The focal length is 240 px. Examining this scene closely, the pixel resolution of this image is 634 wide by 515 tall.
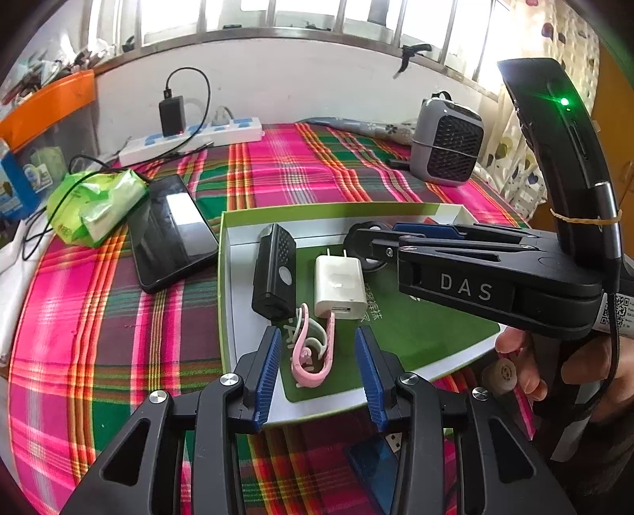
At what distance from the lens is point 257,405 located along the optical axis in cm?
7.0

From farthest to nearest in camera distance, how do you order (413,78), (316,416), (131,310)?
(413,78), (131,310), (316,416)

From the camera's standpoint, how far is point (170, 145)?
0.977 feet

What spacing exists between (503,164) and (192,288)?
691 millimetres

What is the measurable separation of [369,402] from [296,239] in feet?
0.47

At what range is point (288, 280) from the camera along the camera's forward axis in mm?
153

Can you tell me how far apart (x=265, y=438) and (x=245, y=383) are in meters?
0.06

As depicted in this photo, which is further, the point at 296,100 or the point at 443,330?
the point at 296,100

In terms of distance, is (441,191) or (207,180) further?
(441,191)

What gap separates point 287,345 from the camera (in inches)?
5.57

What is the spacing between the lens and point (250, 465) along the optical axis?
0.309 feet

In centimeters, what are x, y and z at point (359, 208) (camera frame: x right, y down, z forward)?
(3.6, -5.1, 19.5)

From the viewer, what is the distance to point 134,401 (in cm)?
10.2

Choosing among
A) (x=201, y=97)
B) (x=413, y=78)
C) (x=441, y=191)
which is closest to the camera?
(x=441, y=191)

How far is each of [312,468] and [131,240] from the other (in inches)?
8.79

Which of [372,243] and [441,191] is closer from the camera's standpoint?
[372,243]

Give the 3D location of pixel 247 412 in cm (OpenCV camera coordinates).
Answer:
(-2.2, 4.6, 6.6)

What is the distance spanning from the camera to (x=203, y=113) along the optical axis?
0.38 m

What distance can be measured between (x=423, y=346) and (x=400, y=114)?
546 mm

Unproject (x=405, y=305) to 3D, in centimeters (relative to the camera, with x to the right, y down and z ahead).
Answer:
(6.7, 2.7, 17.2)

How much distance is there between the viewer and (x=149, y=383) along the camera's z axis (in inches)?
4.42

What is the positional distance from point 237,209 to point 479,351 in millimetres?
246

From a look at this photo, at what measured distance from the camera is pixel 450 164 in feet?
0.94
